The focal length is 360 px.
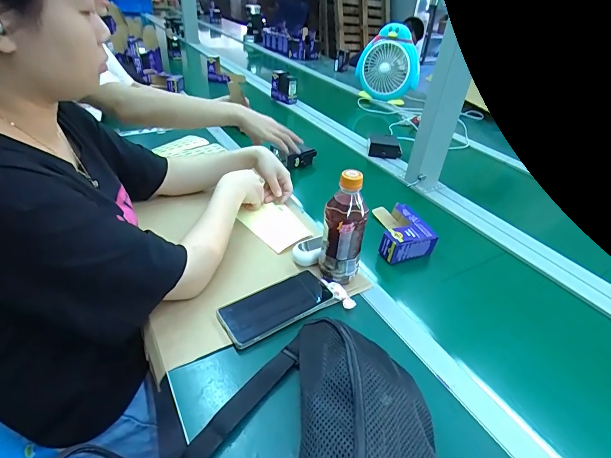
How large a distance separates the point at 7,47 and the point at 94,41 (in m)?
0.095

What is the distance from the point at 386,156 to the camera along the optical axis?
1.001 metres

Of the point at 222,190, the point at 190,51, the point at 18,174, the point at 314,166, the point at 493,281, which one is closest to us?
the point at 18,174

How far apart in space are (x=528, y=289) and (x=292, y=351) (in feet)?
1.999

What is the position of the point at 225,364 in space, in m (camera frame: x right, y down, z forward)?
(-0.102, 0.174, 0.458)

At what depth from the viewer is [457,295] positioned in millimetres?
913

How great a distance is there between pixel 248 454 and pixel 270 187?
0.511 m

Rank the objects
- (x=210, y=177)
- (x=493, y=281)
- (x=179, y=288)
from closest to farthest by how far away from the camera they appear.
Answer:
(x=179, y=288) < (x=210, y=177) < (x=493, y=281)

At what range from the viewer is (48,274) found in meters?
0.395

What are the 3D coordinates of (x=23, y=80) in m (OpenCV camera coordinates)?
(-0.324, -0.171, 0.413)

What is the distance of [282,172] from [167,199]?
9.70 inches

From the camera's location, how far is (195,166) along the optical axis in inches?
29.51

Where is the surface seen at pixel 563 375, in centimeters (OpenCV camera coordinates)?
(53.7, 30.4, 74.5)

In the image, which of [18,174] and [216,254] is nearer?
[18,174]

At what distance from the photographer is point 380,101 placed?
1425 mm

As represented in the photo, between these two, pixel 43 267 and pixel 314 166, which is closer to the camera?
pixel 43 267

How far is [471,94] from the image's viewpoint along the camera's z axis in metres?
1.326

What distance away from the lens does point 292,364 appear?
453mm

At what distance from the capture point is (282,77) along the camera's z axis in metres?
1.335

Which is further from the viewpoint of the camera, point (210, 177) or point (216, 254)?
point (210, 177)

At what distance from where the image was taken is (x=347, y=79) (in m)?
1.949

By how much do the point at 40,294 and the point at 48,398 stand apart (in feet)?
0.601

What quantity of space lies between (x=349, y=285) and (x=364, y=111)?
3.375 ft
